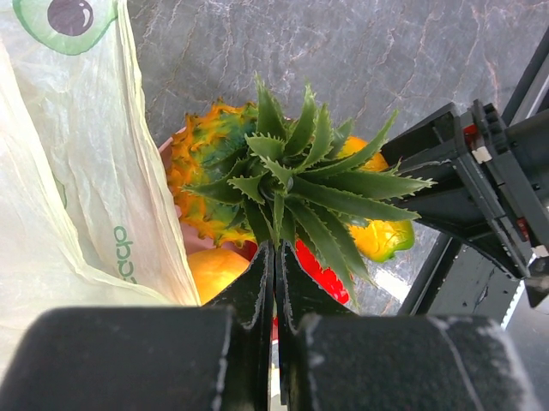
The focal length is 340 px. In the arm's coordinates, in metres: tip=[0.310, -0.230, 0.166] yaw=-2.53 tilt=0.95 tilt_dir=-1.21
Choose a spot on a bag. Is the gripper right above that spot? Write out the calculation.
Bag: pixel (71, 49)
Going straight down, the gripper lands at: (246, 240)
Gap right in the picture ≈ -0.094 m
Gap up in the picture ≈ 0.104 m
Picture right, in the arm's axes = (cos(yaw), sin(yaw)) = (cos(-2.53), sin(-2.53)) = (-0.819, -0.574)
Picture up, in the arm's axes = (-sin(yaw), cos(yaw)) = (0.574, -0.819)
Move = gap right × picture right + gap up × picture up = -0.094 × (-0.819, -0.574) + 0.104 × (0.574, -0.819) = (0.137, -0.031) m
Goal = tip + move = (0.310, -0.230) + (0.137, -0.031) = (0.447, -0.261) m
Length of the move = √(0.137² + (-0.031)²) = 0.140 m
Lined up (within 0.02 m)? 0.140 ≥ 0.02, so no
